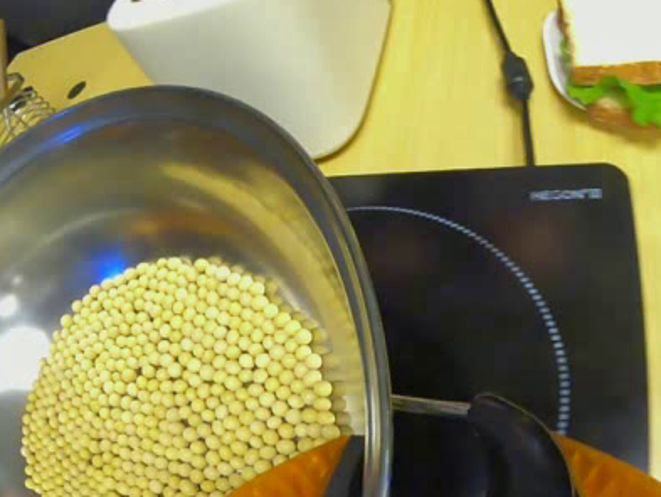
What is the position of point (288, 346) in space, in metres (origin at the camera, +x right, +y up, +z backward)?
(-0.016, -0.041, -0.201)

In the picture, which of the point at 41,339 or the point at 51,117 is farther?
the point at 41,339

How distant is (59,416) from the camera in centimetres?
23.2

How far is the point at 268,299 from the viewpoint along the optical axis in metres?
0.21

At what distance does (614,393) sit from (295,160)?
0.518 ft

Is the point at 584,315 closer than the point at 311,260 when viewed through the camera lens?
No

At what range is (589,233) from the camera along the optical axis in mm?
228

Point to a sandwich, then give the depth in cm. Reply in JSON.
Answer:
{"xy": [643, 46], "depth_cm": 26.5}

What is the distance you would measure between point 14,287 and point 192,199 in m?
0.12

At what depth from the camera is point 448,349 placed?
230 millimetres

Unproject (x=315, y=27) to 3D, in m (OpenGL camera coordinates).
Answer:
(-0.014, 0.149, -0.307)

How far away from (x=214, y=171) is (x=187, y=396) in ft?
0.33

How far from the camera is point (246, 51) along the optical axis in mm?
293

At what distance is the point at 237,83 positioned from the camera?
319 millimetres

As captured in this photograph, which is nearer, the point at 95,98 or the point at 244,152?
the point at 244,152

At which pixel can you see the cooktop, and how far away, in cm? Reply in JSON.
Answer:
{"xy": [542, 295], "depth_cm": 22.4}

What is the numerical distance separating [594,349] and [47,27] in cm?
97.1

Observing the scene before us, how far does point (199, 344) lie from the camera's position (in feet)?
0.72

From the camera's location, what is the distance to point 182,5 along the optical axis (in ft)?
0.90
